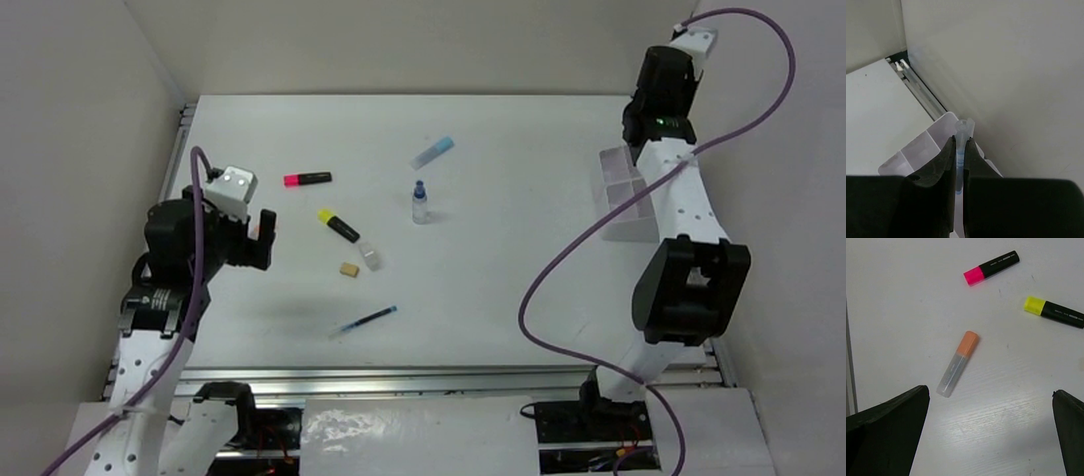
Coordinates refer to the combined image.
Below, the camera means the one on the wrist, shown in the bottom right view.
Operator: More than 2 in wide: is that true of the pink highlighter at pixel (991, 267)? Reply YES or NO.
Robot: NO.
Operator: Tell me the actual length of the pink highlighter at pixel (991, 267).
Robot: 4.1 in.
Operator: What is the Euclidean distance between the pink highlighter at pixel (991, 267) and the yellow highlighter at pixel (1055, 312)?
Robot: 5.7 in.
